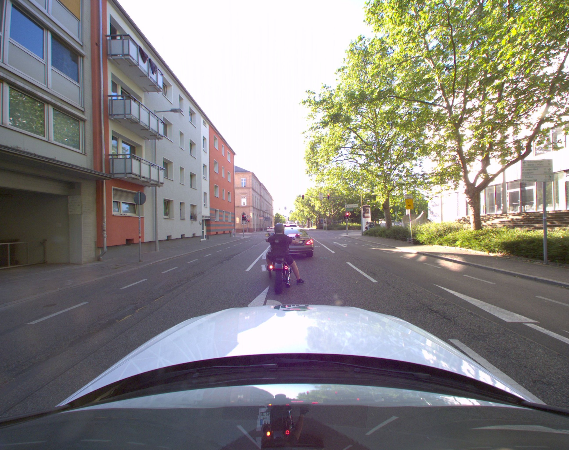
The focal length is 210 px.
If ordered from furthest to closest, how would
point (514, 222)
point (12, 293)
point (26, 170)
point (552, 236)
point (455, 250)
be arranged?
point (514, 222) → point (455, 250) → point (552, 236) → point (26, 170) → point (12, 293)

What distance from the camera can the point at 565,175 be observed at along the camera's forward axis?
17.0 metres

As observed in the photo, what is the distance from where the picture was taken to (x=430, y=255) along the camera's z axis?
1036 centimetres

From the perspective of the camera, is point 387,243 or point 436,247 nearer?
point 436,247

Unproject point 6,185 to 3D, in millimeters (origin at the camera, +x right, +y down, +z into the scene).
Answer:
(-9178, -1240, 6939)

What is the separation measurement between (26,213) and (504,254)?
2021 cm

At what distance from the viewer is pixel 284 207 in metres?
52.0

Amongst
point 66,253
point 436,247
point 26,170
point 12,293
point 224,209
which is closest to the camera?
point 12,293

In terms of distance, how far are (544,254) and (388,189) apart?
14.2m

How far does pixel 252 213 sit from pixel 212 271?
41808mm

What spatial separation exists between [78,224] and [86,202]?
969mm

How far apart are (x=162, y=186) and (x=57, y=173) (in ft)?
15.3

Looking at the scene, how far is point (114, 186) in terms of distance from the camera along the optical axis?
10309 millimetres

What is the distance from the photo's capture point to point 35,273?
7183mm

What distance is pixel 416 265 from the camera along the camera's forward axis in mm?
7939

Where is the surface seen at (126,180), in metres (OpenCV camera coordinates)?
(-8.31, -2.16, 10.90)

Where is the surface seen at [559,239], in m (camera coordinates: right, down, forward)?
(9.26, 0.54, 7.29)

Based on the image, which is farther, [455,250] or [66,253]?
[455,250]

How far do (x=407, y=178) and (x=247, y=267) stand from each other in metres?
21.5

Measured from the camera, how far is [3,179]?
22.6 feet

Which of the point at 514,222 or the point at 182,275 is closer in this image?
the point at 182,275

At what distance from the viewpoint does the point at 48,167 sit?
723cm

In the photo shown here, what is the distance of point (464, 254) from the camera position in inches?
378
